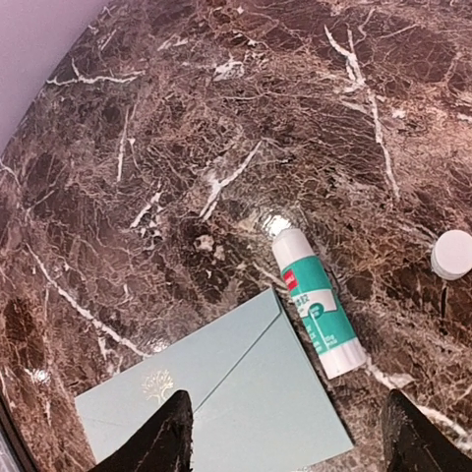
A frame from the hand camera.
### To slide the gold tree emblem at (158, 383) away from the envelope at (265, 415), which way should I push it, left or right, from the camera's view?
left

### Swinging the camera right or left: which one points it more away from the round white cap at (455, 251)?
left

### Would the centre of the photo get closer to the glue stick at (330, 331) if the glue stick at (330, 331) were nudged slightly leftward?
yes

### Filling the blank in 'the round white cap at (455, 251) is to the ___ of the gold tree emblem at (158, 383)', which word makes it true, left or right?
right

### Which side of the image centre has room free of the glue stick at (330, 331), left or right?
left

